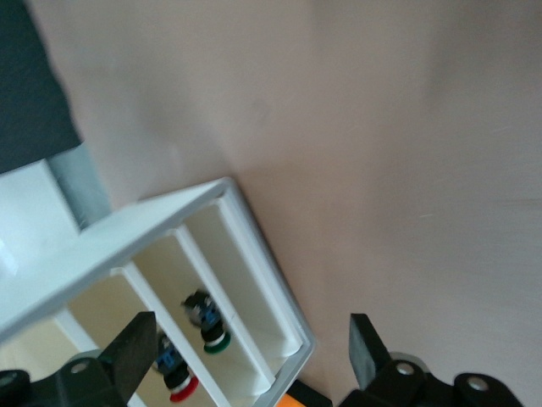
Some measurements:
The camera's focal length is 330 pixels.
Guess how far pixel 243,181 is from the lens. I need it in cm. About 40 centimeters.
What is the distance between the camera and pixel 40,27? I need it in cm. About 56 centimeters.
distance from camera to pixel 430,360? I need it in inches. About 14 inches.
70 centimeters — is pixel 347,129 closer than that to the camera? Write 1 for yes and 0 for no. 1
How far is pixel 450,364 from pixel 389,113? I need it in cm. About 26 centimeters.
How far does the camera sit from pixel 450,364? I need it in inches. About 13 inches.
